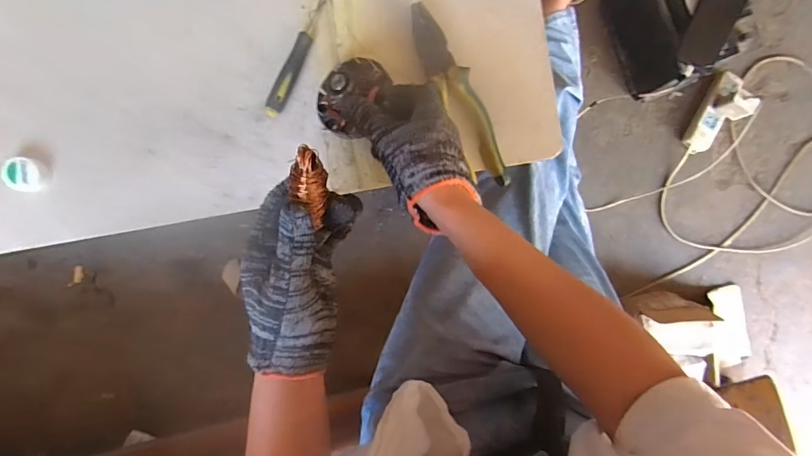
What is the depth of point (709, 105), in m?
0.91
